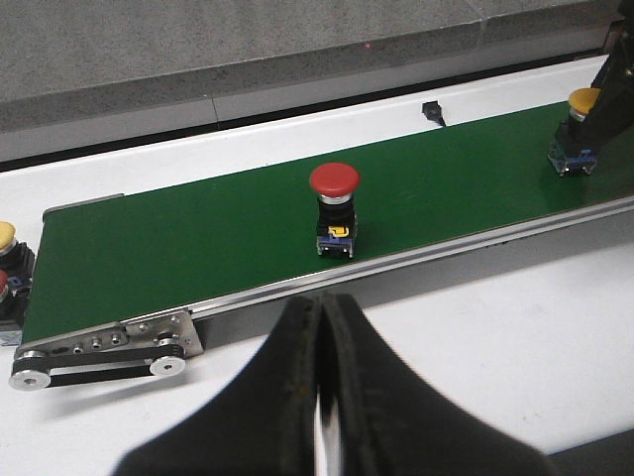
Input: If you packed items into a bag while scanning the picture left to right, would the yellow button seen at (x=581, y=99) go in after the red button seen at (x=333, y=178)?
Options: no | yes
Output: yes
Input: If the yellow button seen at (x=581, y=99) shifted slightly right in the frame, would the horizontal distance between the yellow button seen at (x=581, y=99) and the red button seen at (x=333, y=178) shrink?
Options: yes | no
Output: no
